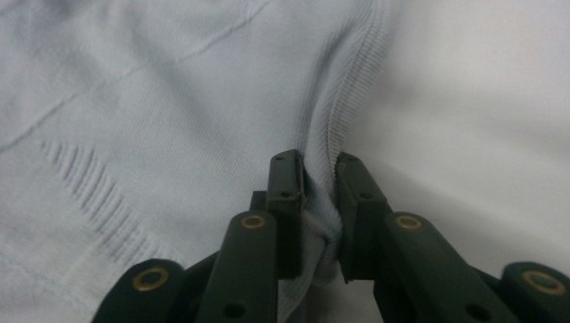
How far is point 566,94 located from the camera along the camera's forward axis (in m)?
0.115

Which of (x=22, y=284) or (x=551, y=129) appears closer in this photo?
(x=551, y=129)

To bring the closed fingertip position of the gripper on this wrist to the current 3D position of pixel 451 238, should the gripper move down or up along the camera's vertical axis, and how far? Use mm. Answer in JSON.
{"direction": "down", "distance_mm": 23}

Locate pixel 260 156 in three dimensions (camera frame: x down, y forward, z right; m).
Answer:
(-0.002, 0.125, -0.010)

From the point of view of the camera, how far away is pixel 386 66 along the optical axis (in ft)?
0.434

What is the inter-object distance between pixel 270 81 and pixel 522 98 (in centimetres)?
10.5

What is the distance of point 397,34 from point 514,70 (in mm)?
50

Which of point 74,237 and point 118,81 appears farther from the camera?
point 118,81

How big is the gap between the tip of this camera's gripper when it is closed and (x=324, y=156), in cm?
1.8

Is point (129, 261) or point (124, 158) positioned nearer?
point (129, 261)

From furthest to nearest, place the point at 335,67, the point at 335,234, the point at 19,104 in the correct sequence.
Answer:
1. the point at 19,104
2. the point at 335,67
3. the point at 335,234

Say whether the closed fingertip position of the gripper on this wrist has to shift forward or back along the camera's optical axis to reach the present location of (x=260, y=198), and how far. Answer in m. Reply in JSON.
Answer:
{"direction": "back", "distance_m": 0.024}

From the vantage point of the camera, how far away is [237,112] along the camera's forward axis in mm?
139

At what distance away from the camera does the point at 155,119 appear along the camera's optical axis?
0.505 ft

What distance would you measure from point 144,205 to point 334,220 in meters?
0.097

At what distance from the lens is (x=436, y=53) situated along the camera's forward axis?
0.130 m

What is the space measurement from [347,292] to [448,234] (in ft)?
0.151

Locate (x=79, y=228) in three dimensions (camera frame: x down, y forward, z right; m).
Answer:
(0.034, 0.149, -0.105)

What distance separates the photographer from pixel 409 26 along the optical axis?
5.32 inches

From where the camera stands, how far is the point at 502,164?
0.113m

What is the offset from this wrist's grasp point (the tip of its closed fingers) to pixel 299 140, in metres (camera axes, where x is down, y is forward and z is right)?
(-0.015, 0.005, -0.003)

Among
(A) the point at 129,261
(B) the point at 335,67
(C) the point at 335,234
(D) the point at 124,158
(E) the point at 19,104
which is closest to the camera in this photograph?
(C) the point at 335,234

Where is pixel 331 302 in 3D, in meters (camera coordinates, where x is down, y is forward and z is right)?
(0.048, 0.100, 0.016)

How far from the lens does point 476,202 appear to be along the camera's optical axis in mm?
112

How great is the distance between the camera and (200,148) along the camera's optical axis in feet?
0.457

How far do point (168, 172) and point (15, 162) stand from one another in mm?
105
